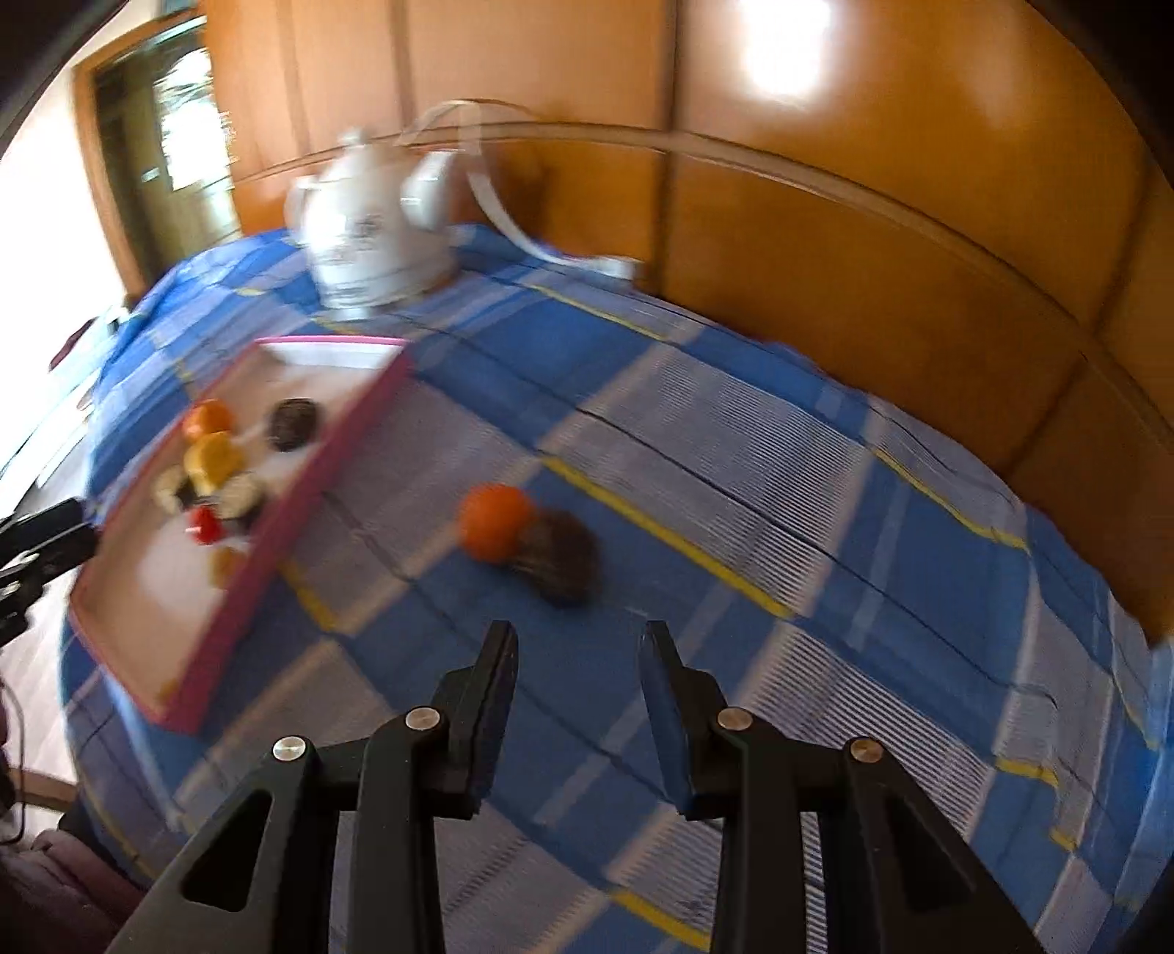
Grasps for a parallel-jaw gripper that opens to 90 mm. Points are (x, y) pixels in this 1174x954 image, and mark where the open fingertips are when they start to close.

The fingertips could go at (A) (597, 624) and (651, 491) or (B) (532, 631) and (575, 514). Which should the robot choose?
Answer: B

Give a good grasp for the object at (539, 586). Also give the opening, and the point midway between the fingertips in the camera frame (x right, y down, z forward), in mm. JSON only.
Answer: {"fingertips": [[502, 615], [564, 504]], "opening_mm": 68, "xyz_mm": [-21, 21, 218]}

